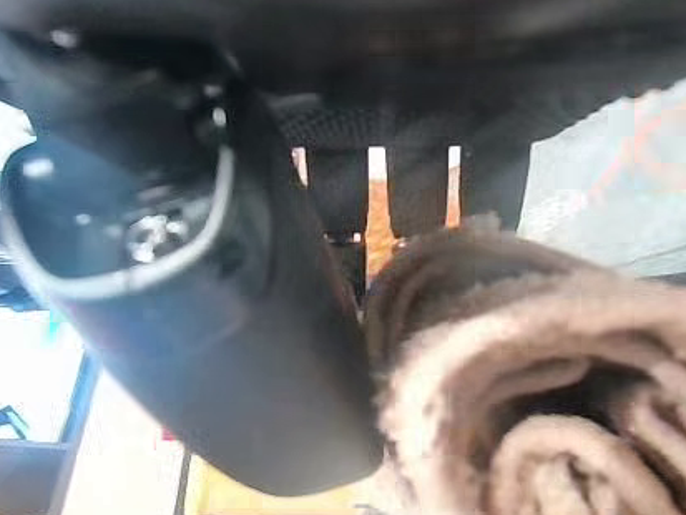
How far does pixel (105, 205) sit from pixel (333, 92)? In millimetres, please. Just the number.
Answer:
30
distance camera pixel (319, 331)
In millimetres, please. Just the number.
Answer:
70
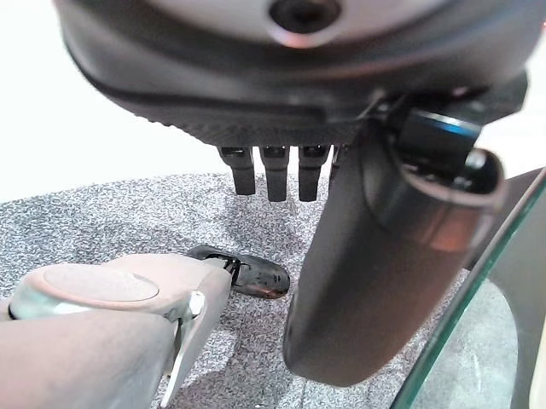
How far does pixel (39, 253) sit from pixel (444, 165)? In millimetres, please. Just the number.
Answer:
543
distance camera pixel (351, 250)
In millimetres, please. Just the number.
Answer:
61
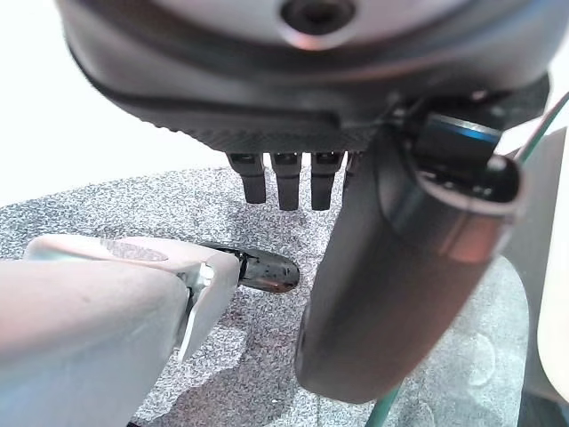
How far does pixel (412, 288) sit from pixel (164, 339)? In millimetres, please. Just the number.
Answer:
141
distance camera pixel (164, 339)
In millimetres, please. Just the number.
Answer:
152
